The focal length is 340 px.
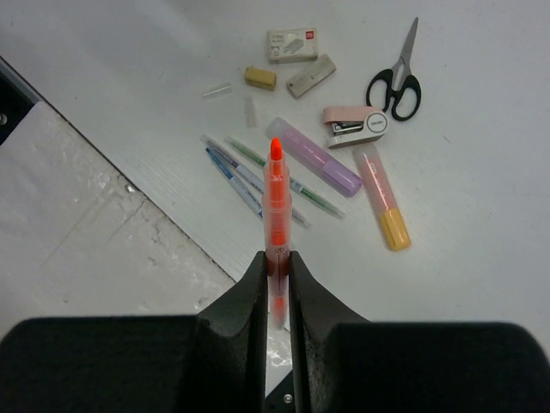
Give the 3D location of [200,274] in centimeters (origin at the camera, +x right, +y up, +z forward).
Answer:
(-8.9, -6.8, 37.0)

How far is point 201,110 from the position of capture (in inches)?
14.85

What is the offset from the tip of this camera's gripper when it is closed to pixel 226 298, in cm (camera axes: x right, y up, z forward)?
(-1.4, -0.6, -5.6)

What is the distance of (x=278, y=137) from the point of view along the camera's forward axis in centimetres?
36.3

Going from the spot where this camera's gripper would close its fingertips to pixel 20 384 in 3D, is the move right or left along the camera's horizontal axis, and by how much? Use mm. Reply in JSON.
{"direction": "left", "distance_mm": 22}

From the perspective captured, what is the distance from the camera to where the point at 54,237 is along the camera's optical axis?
1.237 feet

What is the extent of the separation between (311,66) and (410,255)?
23.0 centimetres

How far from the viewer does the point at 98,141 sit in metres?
0.381

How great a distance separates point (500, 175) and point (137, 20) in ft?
1.448

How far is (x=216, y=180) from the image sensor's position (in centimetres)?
37.6

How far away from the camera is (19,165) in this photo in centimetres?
37.8

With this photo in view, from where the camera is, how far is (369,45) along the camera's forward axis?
14.65 inches

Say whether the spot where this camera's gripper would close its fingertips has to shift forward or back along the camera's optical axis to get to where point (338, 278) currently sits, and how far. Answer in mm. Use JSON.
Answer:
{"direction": "forward", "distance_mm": 221}

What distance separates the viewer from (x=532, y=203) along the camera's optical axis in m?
0.365

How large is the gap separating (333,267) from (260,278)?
270 mm

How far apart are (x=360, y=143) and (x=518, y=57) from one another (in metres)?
0.201

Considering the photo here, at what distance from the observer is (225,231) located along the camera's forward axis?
1.229ft

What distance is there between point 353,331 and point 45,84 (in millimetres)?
474

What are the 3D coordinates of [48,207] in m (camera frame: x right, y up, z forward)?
(-0.263, 0.005, 0.377)

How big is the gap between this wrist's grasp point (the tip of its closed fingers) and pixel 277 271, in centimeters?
1.4

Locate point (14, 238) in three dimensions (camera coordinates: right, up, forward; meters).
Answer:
(-0.305, -0.031, 0.380)

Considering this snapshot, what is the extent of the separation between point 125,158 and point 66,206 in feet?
0.278
